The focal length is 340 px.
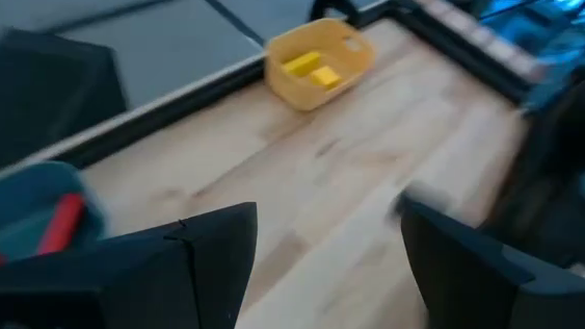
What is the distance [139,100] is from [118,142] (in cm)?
123.3

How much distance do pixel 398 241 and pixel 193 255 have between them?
363 mm

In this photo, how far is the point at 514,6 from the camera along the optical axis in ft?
7.708

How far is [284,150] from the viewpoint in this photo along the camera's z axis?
0.432 m

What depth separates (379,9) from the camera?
64.2 cm

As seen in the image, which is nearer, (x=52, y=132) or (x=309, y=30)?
(x=309, y=30)

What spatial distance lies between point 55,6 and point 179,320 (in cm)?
218.8

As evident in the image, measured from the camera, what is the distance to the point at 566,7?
2.350 meters

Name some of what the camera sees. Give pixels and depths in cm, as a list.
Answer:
- orange-yellow bin (317, 65): 50.4 cm

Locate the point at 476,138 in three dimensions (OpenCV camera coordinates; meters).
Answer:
(0.290, -0.040, 0.521)

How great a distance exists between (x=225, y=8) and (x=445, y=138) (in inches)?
72.24

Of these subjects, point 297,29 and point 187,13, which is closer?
point 297,29

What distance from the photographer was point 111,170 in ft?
1.212

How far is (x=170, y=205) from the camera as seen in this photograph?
36.2 centimetres

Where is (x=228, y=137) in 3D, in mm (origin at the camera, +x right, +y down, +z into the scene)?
(-81, -33, 426)

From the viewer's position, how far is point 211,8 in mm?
1961

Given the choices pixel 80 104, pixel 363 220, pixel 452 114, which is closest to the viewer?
pixel 363 220

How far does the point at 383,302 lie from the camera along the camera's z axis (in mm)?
350
